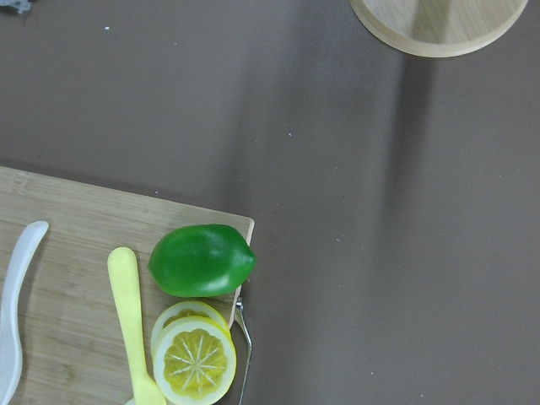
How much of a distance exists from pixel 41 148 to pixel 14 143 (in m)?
0.025

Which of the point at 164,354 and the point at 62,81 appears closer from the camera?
the point at 164,354

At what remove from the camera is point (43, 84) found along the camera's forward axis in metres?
0.331

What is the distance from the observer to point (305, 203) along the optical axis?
0.307m

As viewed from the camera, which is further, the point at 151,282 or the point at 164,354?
the point at 151,282

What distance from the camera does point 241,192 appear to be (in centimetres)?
31.1

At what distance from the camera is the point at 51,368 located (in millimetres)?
291

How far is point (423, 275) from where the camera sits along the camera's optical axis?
0.296 meters

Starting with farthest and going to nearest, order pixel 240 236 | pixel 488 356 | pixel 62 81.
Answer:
pixel 62 81
pixel 488 356
pixel 240 236

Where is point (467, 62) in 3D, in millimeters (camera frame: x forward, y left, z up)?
(308, -156, 110)

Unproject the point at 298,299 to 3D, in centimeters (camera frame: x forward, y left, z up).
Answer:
(30.1, -2.1, -7.6)

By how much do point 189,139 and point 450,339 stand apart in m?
0.254

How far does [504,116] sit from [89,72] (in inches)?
13.30

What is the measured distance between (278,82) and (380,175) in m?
0.111

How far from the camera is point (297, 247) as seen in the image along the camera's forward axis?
0.999 feet

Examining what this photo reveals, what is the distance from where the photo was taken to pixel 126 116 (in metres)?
0.323

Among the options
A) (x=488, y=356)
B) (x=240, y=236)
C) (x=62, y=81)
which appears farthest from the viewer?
(x=62, y=81)

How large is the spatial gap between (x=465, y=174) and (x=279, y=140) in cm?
14.6

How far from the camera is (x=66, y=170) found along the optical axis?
323mm

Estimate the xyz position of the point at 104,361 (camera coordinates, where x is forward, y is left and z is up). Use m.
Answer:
(0.289, 0.124, -0.119)

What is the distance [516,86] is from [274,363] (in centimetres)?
28.5

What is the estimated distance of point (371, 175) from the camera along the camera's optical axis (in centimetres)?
30.6
